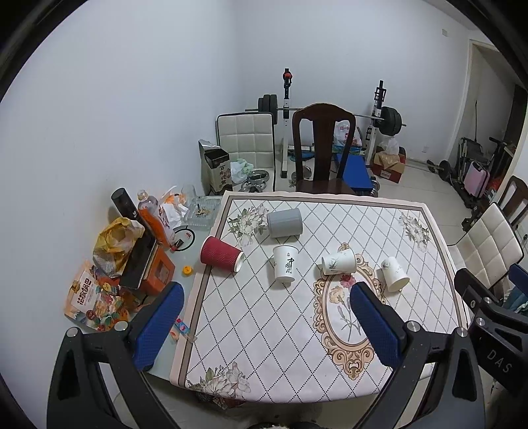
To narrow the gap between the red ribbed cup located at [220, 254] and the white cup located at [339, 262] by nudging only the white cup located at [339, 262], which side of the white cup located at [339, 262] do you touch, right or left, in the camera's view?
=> right
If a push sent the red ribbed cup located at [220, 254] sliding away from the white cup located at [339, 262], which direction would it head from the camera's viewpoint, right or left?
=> left
